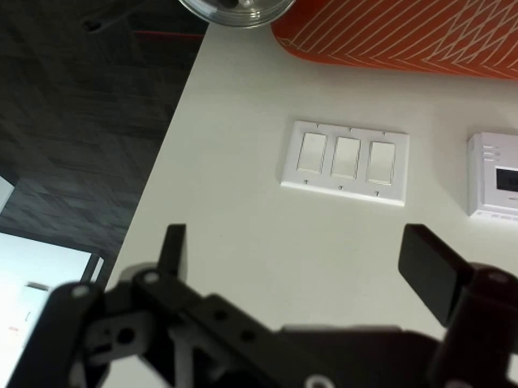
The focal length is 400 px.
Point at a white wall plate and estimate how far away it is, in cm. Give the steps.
Pixel: (359, 189)
Edges: (286, 150), (407, 170)
Size in pixels = sqrt((407 - 286)^2 + (170 - 150)^2) = 123 px
Real size ≈ 16.3 cm
Depth = focal length * real size / size in pixels = 400 * 16.3 / 123 = 53.0 cm
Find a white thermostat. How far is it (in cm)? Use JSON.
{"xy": [516, 181], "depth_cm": 48.9}
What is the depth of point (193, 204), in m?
0.547
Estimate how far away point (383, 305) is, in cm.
46.3
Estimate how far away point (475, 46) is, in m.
0.506
